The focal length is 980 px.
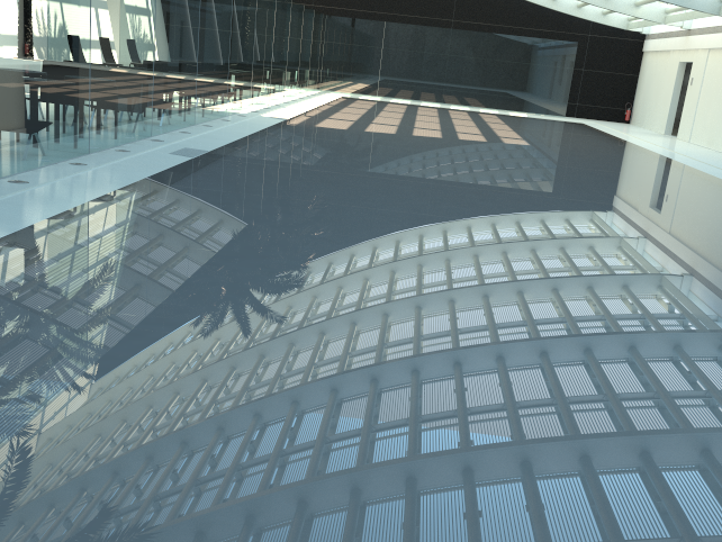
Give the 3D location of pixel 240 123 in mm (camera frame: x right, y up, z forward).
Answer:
(-2333, 2798, 19474)

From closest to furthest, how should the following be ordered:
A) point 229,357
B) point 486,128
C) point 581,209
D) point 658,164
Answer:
point 229,357, point 581,209, point 658,164, point 486,128

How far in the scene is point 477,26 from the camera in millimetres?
38748

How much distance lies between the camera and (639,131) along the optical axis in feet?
112

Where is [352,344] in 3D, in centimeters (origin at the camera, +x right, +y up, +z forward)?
(-5, -41, 544)

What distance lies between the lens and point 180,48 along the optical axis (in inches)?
636

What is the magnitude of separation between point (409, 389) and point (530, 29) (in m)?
35.7

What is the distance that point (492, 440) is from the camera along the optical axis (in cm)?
421

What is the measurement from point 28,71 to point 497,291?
5566 millimetres

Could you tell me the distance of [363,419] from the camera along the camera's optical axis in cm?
429

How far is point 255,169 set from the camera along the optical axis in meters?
12.8

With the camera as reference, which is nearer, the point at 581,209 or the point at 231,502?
the point at 231,502

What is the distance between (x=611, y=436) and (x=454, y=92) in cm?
3441

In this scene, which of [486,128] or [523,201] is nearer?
[523,201]

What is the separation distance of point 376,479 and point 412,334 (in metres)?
2.17

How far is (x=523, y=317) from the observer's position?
650 cm

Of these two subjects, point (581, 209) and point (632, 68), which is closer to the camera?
point (581, 209)

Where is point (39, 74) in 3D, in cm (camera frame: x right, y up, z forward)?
(-328, 197, 1036)

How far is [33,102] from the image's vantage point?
1022 centimetres

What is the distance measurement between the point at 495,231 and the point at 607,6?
79.2 feet

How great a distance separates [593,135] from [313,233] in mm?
21840

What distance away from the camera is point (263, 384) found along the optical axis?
4626 mm

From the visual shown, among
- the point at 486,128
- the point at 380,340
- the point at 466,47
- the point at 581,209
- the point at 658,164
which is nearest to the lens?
the point at 380,340
